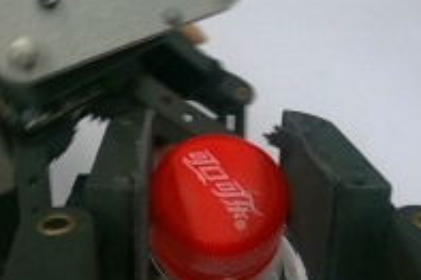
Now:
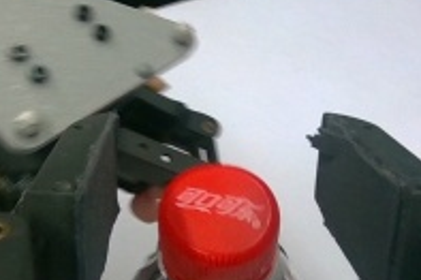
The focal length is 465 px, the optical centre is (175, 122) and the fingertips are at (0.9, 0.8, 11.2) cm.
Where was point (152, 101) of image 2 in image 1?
[185, 53]
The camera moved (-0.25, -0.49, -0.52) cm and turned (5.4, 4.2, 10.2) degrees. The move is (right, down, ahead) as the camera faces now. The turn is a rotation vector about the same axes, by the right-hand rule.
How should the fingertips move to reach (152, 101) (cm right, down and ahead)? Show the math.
Same point in image 1: (185, 53)
Lens distortion: small
Corrected for the turn = (185, 53) rotated by (-5.4, -4.2, -10.2) degrees = (143, 99)
Shift in x = 143 - 152 = -9 px, too small to triangulate
Depth by eye: about 19.0 cm
Right of the camera = (x - centre x) * depth / focal length = (152 - 175) * 19.0 / 465 = -0.9 cm
Down from the camera = (y - centre y) * depth / focal length = (101 - 122) * 19.0 / 465 = -0.9 cm
Offset = (right, down, depth) - fingertips = (-0.9, -0.9, 19.0) - (0.9, 0.8, 11.2) = (-1.8, -1.7, 7.8) cm
Between the fingers? no
